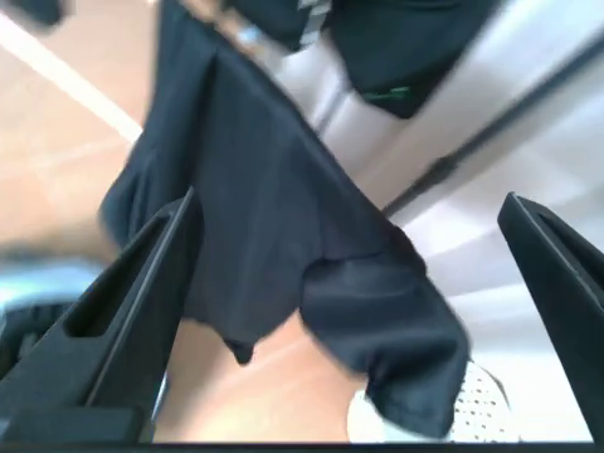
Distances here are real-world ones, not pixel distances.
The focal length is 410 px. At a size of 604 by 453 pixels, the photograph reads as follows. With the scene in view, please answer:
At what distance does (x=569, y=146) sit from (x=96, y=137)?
1251mm

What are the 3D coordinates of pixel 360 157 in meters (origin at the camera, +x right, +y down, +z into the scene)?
(0.178, -0.208, 1.224)

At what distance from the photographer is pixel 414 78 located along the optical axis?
736 millimetres

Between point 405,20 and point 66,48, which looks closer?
point 405,20

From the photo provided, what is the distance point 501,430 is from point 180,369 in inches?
34.95

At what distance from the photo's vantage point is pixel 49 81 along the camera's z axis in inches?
50.57

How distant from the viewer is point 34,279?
0.903 m

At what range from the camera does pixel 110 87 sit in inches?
52.68

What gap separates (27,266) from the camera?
0.918 m

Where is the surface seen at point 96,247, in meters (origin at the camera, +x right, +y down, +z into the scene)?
(-0.588, 0.059, 1.187)

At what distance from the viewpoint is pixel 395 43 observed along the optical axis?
703 millimetres

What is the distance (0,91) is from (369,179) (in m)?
1.115

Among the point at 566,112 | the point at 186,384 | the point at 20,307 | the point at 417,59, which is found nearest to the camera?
the point at 566,112

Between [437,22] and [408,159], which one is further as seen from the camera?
[408,159]

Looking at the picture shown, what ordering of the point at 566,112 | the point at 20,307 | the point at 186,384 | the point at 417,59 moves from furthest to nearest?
1. the point at 186,384
2. the point at 20,307
3. the point at 417,59
4. the point at 566,112

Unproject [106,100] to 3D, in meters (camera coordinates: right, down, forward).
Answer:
(-0.629, -0.408, 1.331)

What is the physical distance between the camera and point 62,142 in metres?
1.238

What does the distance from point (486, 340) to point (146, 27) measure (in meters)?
1.492

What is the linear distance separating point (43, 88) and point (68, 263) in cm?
65.6

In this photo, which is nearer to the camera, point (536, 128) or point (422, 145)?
point (536, 128)

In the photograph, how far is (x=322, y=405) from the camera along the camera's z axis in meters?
1.216

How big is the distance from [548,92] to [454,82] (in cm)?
36.2

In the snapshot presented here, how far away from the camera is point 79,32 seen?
4.464 ft
